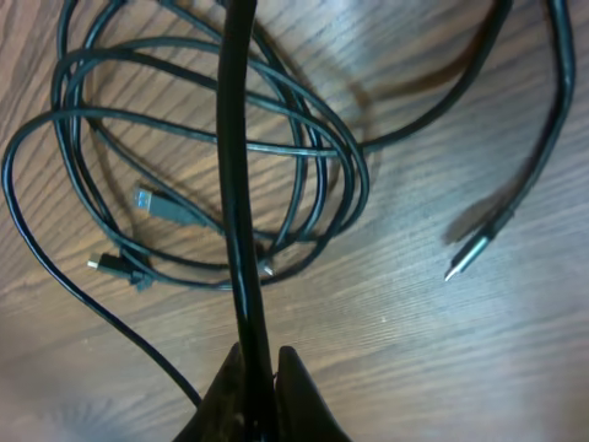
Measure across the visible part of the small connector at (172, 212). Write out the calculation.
Actual span ≈ 4.2 cm
Endpoints: (134, 194), (195, 224)
Apparent span = sqrt((195 - 134)^2 + (224 - 194)^2) = 68 px
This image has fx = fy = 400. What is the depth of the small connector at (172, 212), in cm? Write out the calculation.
Depth = focal length * actual span / apparent span = 400 * 4.2 / 68 = 24.7 cm
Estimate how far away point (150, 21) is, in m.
0.19
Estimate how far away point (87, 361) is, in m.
0.40
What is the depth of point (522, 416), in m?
0.25
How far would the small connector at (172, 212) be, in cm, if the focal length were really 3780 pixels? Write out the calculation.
Depth = focal length * actual span / apparent span = 3780 * 4.2 / 68 = 233.5 cm
